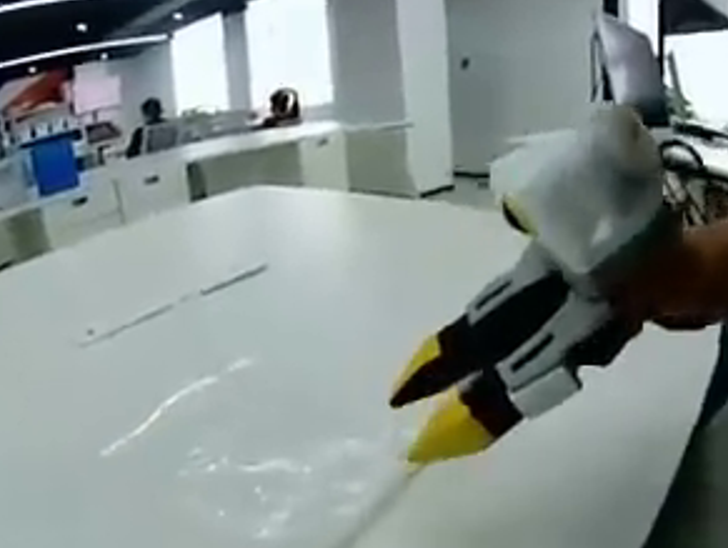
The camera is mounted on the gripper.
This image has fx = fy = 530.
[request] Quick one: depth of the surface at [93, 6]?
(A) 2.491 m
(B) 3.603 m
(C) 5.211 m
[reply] C
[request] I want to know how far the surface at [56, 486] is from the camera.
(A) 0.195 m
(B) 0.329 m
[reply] B
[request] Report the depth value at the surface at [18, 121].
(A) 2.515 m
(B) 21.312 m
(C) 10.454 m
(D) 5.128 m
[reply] D
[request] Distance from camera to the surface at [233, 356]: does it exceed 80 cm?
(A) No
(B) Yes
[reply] A
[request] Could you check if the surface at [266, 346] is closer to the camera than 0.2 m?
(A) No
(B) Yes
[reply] A
